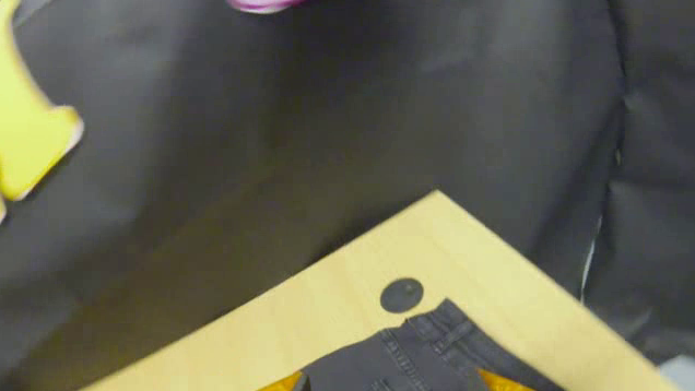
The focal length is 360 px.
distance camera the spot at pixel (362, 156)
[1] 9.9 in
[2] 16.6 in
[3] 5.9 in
2
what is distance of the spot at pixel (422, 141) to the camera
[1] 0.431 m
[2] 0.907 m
1
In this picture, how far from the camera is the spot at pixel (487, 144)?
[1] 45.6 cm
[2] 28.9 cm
1
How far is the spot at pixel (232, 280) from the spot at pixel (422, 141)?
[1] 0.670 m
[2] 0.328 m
2
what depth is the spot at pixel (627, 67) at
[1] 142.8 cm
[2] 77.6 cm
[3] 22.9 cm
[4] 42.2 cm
4
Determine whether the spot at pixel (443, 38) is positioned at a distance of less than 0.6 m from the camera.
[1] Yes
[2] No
1
